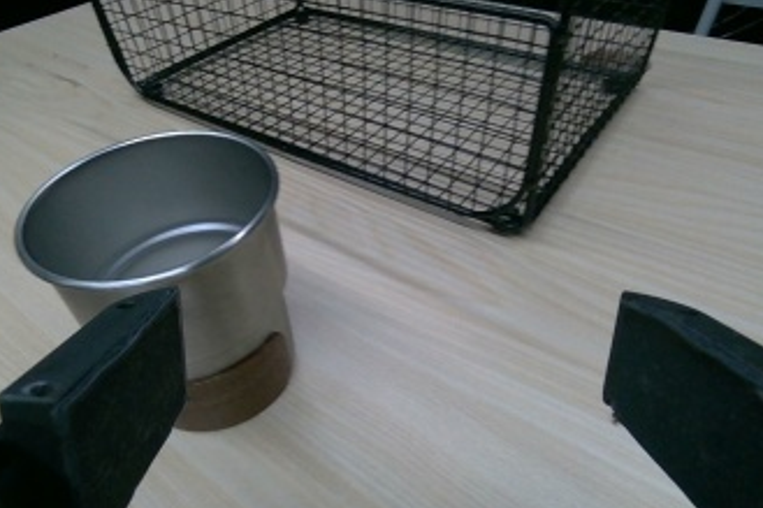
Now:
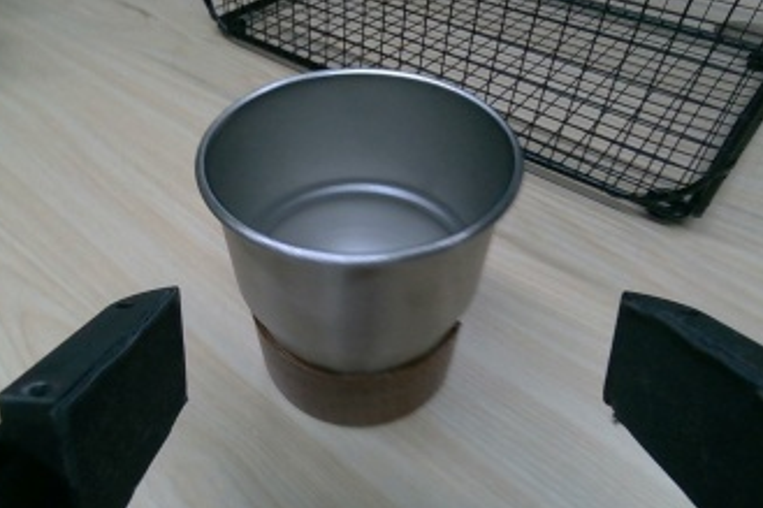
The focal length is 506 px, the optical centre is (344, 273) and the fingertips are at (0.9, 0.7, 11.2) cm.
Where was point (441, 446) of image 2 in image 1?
[276, 442]
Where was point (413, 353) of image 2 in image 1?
[241, 354]
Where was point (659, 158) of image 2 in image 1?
[499, 179]
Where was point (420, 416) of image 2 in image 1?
[260, 417]
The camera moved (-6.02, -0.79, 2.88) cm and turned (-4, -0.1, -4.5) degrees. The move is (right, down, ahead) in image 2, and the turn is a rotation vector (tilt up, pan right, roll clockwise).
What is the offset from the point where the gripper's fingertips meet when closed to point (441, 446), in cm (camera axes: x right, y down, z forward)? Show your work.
In image 1: (276, 442)
Lens distortion: small
Without the rotation = (276, 442) rotated by (4, 0.1, 4.5) degrees = (267, 398)
Disparity in x = 267 − 441 = -174 px
Pixels from centre = 267 − 344 = -77 px
Depth = (focal length × move right − pixels from centre × move ahead) / disparity = (506 × (-6.02) − (-77) × 2.88) / (-174) = (-3046.12 − (-221.76)) / (-174) = -2824.36 / (-174) = 16.2 cm
Right of the camera = (x − centre x) × depth / focal length = (441 − 344) × 16.2 / 506 = 3.1 cm
Down from the camera = (y − centre y) × depth / focal length = (446 − 273) × 16.2 / 506 = 5.5 cm
From the fingertips = (right, down, depth) − fingertips = (3.1, 5.5, 16.2) − (0.9, 0.7, 11.2) = (2.2, 4.8, 5.0) cm
Is that point where the fingertips would close? no
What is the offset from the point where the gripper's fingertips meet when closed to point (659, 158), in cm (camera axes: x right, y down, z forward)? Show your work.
In image 1: (499, 179)
Lens distortion: small
Without the rotation = (499, 179) rotated by (4, 0.1, 4.5) degrees = (511, 155)
Disparity in x = 511 − 659 = -148 px
Pixels from centre = 511 − 344 = 167 px
Depth = (focal length × move right − pixels from centre × move ahead) / disparity = (506 × (-6.02) − 167 × 2.88) / (-148) = (-3046.12 − 480.96) / (-148) = -3527.08 / (-148) = 23.8 cm
Right of the camera = (x − centre x) × depth / focal length = (659 − 344) × 23.8 / 506 = 14.8 cm
Down from the camera = (y − centre y) × depth / focal length = (158 − 273) × 23.8 / 506 = -5.4 cm
From the fingertips = (right, down, depth) − fingertips = (14.8, -5.4, 23.8) − (0.9, 0.7, 11.2) = (13.9, -6.1, 12.6) cm
Is that point where the fingertips would close? no
